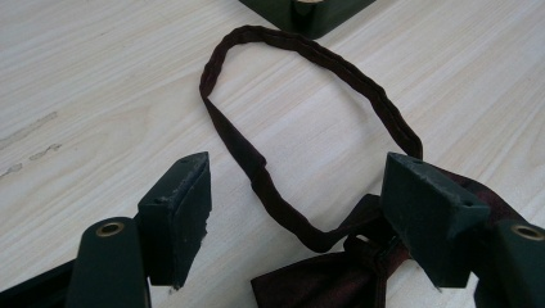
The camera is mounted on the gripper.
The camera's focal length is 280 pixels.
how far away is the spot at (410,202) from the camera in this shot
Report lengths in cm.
Its depth is about 8.3 centimetres.

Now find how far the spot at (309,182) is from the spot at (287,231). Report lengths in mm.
The distance is about 30 millimetres.

